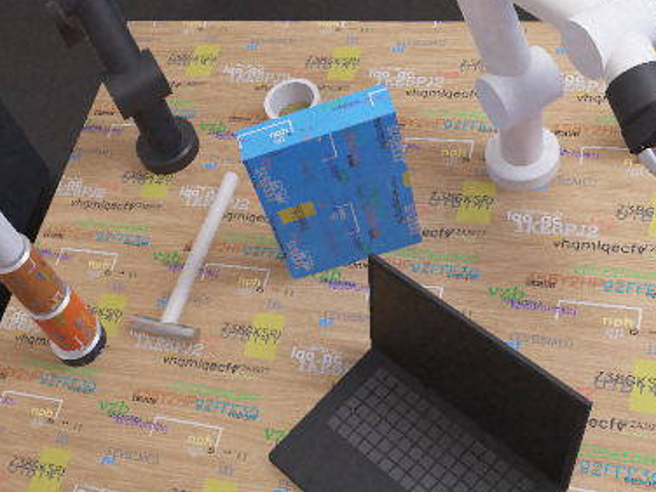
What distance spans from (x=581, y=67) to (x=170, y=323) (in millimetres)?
681

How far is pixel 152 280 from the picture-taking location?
1.575 m

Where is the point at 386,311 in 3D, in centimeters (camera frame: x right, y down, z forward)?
(7.6, 8.7, 132.3)

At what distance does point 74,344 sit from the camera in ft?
4.815

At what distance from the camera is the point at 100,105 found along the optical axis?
181.2 cm

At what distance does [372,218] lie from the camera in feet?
4.723

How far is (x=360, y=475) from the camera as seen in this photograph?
4.331ft

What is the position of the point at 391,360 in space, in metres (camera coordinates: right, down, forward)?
(0.088, 0.160, 1.397)

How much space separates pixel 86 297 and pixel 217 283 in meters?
0.223

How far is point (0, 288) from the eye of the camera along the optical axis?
2.805m

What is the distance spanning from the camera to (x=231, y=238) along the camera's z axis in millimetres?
1589

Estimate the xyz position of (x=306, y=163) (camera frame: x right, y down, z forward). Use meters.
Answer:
(-0.030, -0.108, 1.307)

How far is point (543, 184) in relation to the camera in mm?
1523

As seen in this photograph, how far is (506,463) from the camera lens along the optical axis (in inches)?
50.91
